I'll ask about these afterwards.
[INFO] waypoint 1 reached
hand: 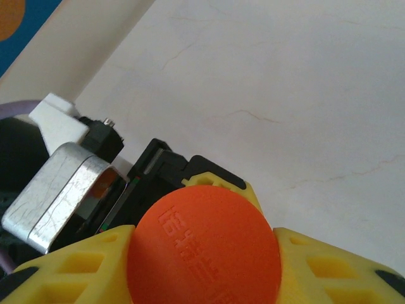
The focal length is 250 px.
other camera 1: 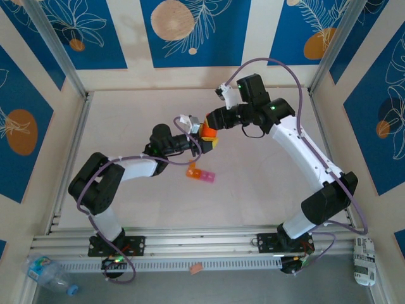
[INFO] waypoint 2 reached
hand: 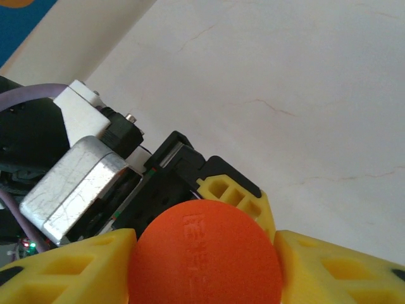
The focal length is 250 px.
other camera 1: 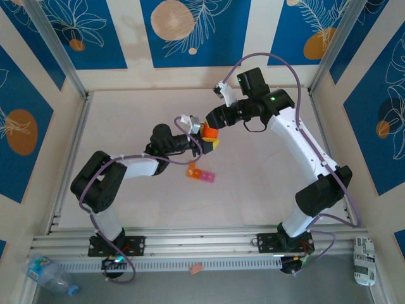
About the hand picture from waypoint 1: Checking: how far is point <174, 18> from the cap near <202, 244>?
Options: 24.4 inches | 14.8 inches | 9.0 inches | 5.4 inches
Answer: 24.4 inches
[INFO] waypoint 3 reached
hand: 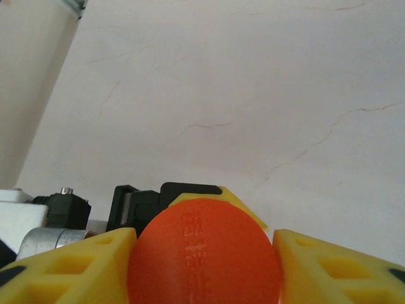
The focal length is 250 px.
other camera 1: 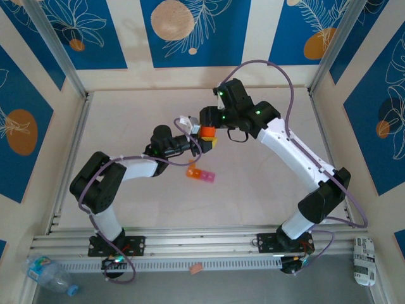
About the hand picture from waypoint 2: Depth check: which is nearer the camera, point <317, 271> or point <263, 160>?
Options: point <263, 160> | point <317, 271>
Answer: point <317, 271>
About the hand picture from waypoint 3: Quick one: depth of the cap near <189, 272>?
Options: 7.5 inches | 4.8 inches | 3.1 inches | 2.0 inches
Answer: 3.1 inches
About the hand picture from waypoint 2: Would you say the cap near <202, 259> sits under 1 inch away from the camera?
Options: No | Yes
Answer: No
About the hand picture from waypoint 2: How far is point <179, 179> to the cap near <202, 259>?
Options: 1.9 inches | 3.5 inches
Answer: 3.5 inches
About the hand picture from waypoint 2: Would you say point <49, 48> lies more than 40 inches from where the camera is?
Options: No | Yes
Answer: No
